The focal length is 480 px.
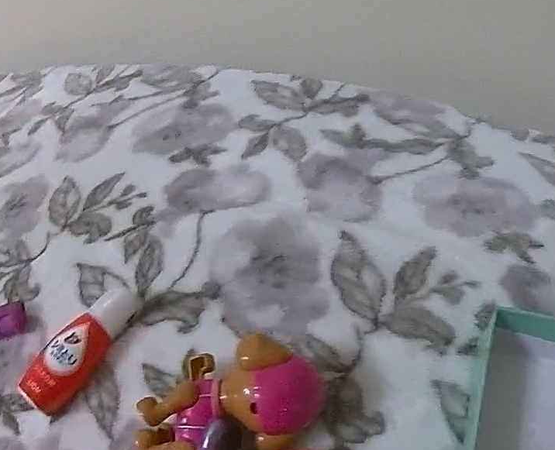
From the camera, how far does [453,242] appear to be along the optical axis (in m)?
0.257

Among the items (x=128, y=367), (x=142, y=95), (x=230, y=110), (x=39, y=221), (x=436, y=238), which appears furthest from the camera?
(x=142, y=95)

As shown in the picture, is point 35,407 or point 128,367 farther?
point 128,367

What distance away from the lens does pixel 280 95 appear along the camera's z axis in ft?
1.218

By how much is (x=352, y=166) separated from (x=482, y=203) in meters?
0.086

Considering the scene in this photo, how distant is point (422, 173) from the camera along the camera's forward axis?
0.985 feet

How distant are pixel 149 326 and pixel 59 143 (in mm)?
213

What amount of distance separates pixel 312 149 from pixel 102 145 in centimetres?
16.3

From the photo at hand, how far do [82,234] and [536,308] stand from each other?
0.274 m

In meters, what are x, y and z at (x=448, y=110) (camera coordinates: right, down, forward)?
(0.126, -0.094, 0.349)

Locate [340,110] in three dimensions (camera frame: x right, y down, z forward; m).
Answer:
(0.044, -0.088, 0.353)

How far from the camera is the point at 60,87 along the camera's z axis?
0.441m

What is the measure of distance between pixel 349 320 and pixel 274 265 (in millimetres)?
52

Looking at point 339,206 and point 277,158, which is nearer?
point 339,206

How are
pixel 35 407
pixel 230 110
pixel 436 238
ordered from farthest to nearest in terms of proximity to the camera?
pixel 230 110
pixel 436 238
pixel 35 407

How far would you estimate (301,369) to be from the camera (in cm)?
18.0

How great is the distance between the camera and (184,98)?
1.249 ft

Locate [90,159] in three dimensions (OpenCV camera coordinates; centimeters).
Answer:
(-14.3, -5.5, 34.4)

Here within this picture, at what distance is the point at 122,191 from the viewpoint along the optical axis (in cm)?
31.4

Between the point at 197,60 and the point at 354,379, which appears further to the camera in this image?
the point at 197,60

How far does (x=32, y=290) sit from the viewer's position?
266mm

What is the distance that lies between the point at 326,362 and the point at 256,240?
8.4cm

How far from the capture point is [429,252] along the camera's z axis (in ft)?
0.822
